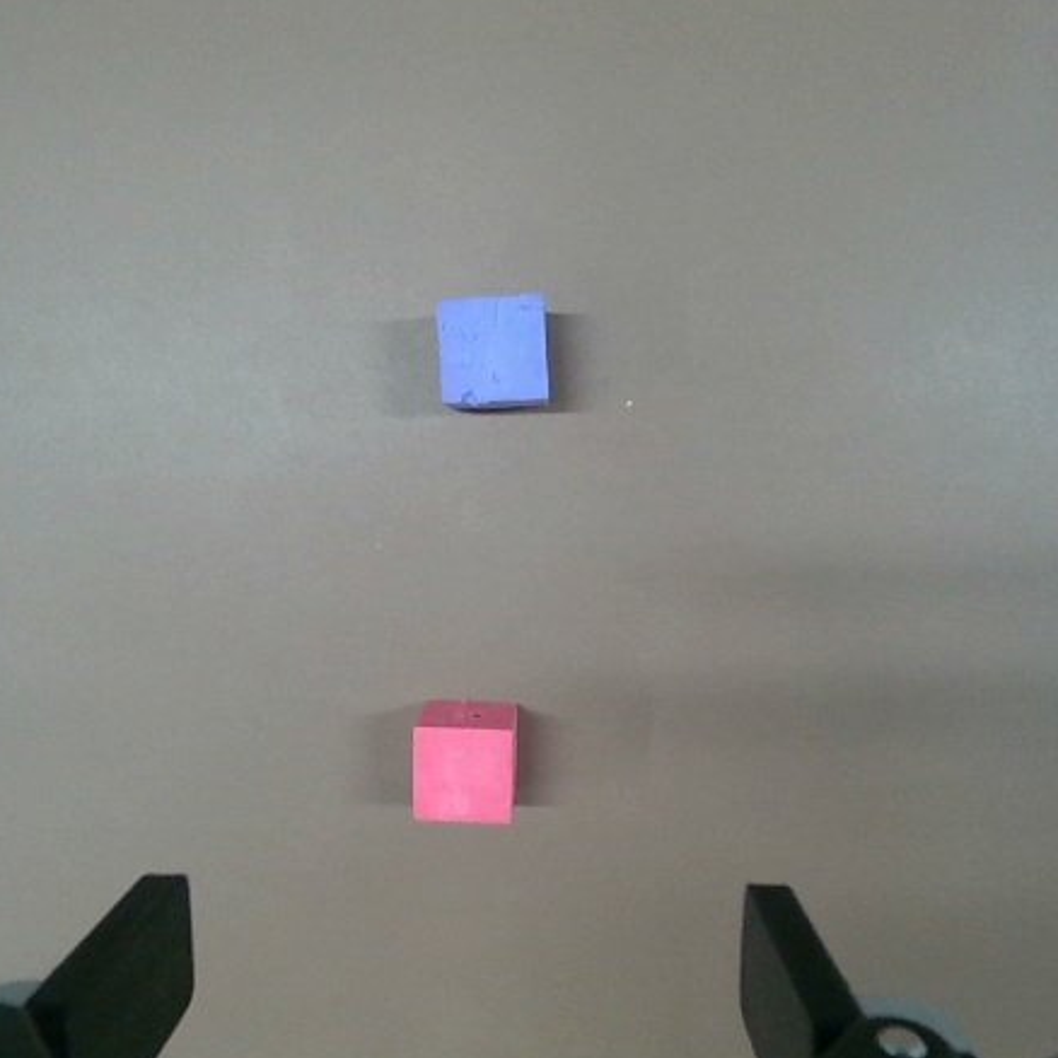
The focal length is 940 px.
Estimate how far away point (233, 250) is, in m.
0.583
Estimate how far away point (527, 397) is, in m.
0.534
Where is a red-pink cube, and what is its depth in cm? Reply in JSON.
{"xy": [462, 740], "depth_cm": 56.1}
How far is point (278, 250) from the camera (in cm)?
58.2
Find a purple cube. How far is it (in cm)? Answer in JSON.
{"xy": [489, 336], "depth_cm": 53.0}
